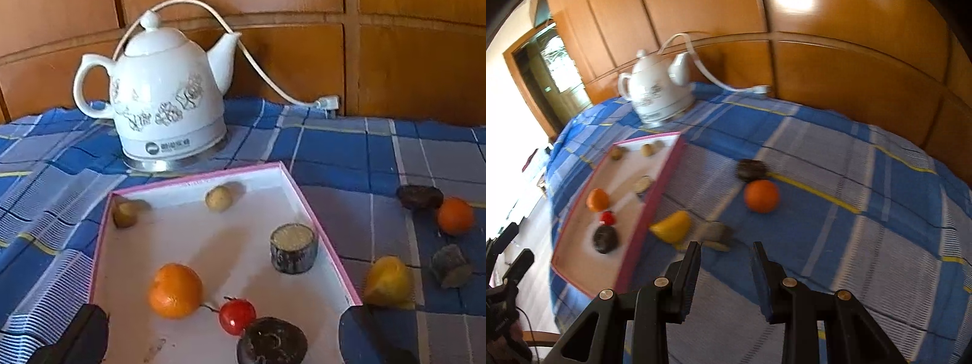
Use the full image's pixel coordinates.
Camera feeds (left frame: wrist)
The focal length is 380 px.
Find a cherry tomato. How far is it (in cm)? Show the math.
Pixel: (236, 314)
Edge pixels: (222, 328), (249, 301)
Size in pixels = sqrt((249 - 222)**2 + (328 - 301)**2) = 38 px
Actual size ~ 2.7 cm
Depth = focal length * actual size / size in pixels = 380 * 2.7 / 38 = 27.0 cm
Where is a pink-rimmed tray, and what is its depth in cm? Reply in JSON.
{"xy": [324, 246], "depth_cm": 29.9}
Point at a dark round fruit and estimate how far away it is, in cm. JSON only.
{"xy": [272, 348], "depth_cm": 22.4}
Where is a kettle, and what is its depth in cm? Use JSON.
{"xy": [164, 98], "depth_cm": 44.3}
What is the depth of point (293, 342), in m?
0.229
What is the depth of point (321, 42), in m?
0.544
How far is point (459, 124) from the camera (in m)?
0.544
